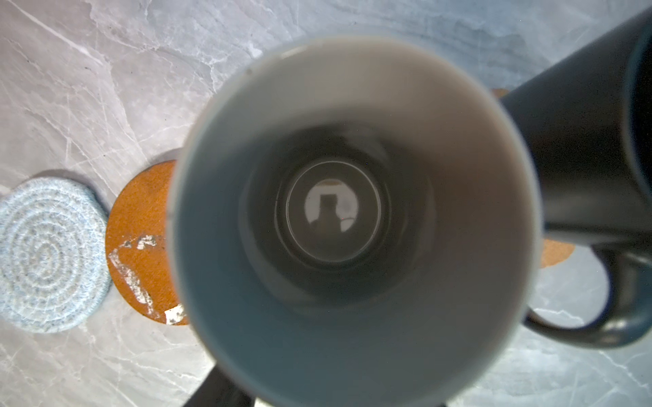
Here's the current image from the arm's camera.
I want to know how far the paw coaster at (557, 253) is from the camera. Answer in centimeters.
About 15.9 cm.
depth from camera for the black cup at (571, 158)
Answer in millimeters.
About 77 mm.
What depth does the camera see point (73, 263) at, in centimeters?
About 16.9 cm.
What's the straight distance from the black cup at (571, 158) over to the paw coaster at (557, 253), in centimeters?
About 12.6 cm.
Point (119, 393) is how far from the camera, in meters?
About 0.173 m.
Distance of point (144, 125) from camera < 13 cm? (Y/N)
N.
